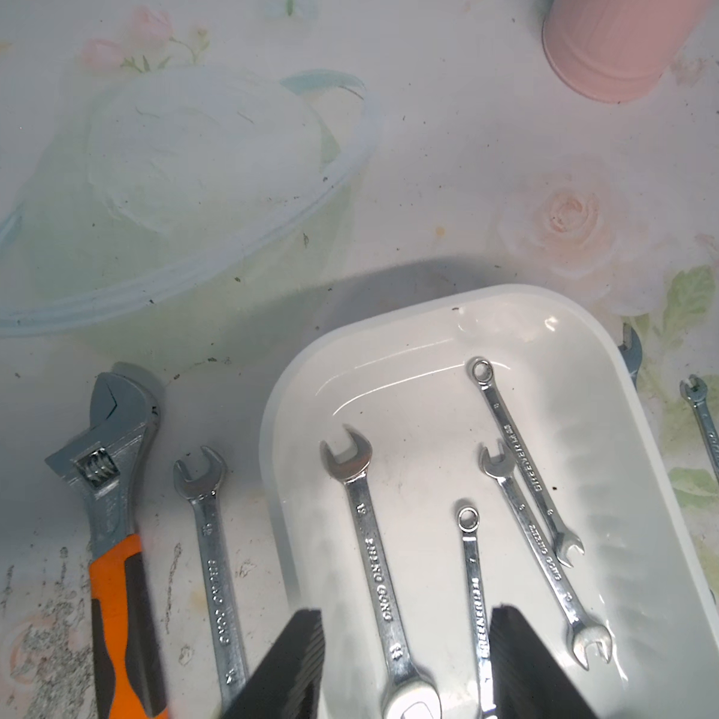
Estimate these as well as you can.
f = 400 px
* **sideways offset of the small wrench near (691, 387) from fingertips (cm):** 18 to the right
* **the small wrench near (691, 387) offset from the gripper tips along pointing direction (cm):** 16
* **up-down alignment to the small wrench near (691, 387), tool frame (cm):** 3 down
